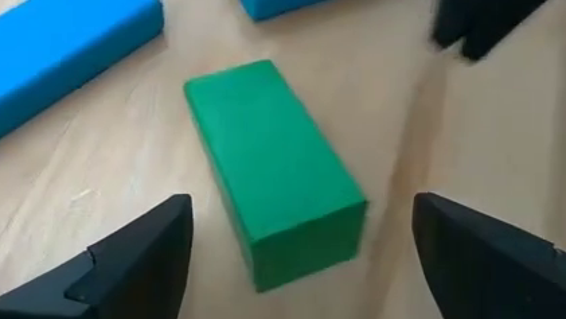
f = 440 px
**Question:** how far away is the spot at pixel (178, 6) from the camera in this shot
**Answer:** The spot at pixel (178, 6) lies at roughly 5.6 in from the camera.

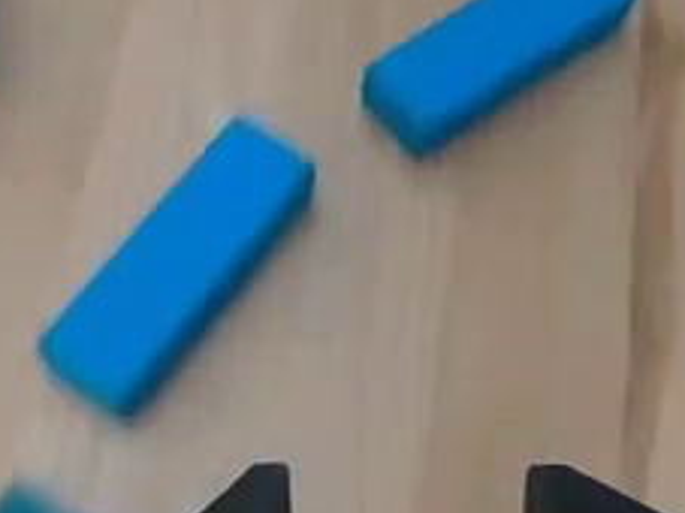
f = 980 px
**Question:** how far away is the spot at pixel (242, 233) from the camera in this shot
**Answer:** The spot at pixel (242, 233) lies at roughly 9.0 in from the camera.

